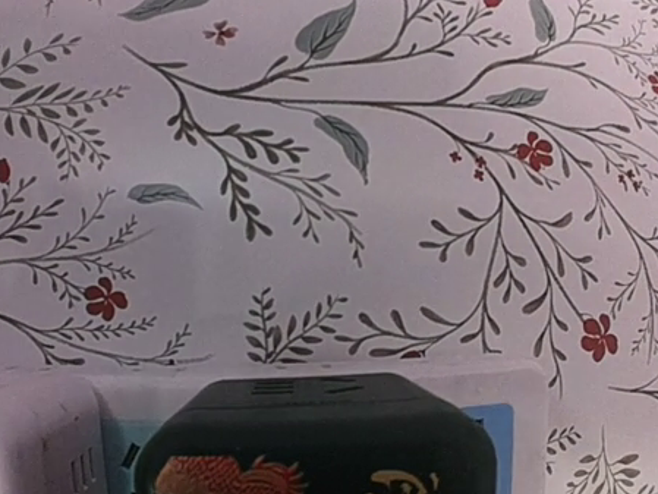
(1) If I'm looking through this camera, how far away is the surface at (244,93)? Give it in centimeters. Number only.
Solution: 16.7
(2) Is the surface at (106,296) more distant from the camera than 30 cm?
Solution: no
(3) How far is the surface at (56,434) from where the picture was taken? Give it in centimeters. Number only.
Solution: 8.4
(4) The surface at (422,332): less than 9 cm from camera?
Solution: no
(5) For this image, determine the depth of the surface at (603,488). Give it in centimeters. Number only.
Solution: 16.5
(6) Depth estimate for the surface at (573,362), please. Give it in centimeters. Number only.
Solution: 16.9
